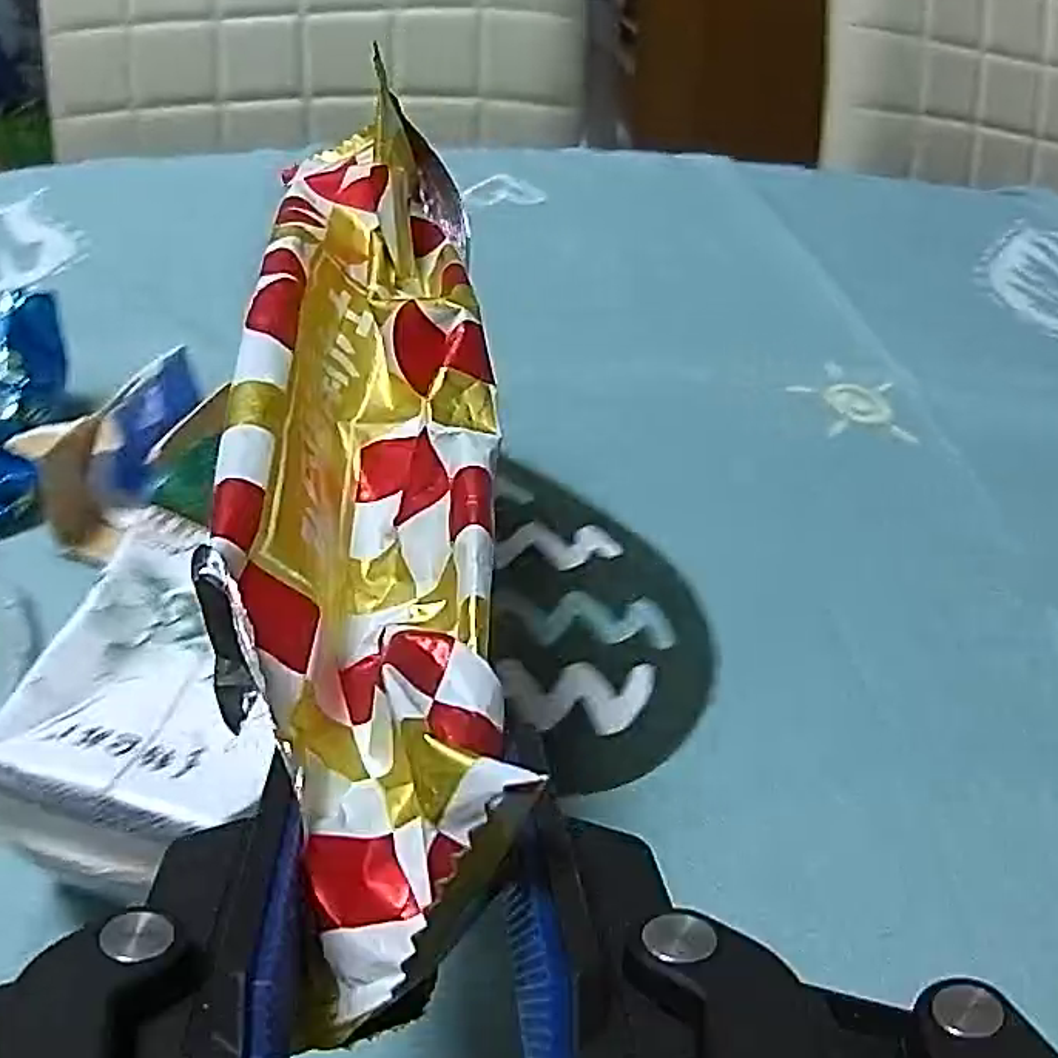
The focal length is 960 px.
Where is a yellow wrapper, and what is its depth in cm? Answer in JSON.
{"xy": [353, 474], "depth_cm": 12.9}
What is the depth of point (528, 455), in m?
0.278
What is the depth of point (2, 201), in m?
0.503
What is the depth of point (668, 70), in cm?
169.6
